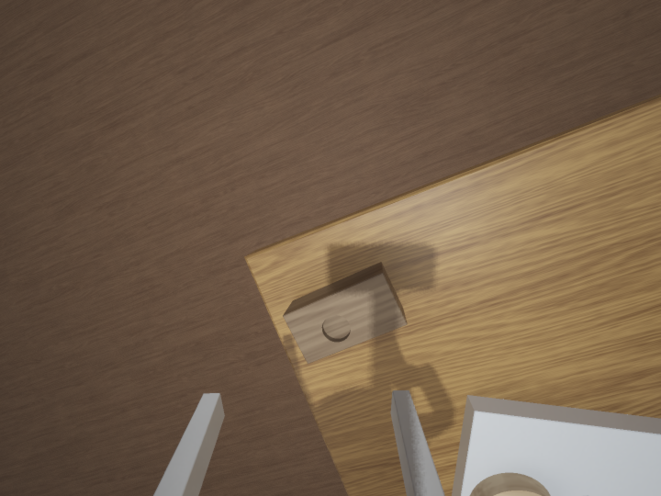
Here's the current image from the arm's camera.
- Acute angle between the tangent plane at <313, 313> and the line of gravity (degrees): 90°
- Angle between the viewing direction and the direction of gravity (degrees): 13°
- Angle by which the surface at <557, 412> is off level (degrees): 90°
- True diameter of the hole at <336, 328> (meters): 0.017 m
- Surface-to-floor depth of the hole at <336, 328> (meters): 0.005 m
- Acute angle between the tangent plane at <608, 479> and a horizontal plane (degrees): 0°
